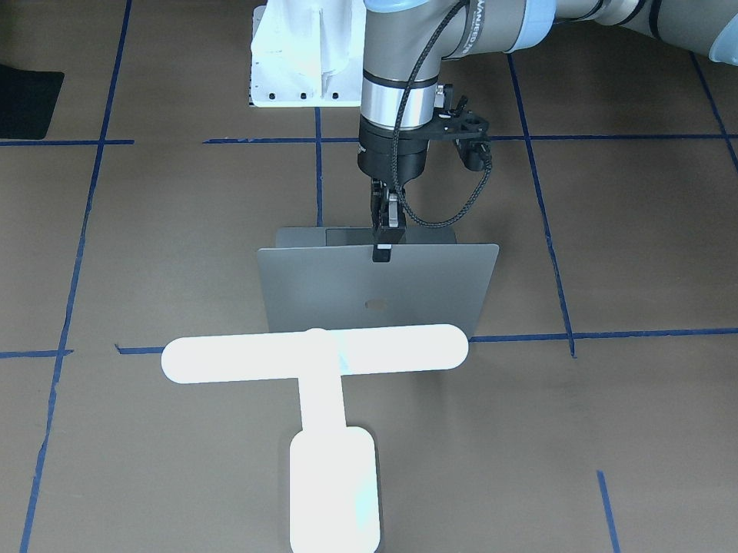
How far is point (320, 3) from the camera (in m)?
0.897
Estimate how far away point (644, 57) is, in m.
1.128
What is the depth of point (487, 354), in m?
0.842
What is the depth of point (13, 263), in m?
0.871
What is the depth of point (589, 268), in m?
0.915
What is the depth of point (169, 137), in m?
0.984
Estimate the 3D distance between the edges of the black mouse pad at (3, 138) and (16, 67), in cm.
16.3
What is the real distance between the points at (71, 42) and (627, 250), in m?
1.141
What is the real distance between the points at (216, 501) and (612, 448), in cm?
57.8
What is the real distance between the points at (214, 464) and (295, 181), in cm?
49.4
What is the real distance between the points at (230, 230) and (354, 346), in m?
0.508
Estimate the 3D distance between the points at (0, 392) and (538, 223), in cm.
90.5
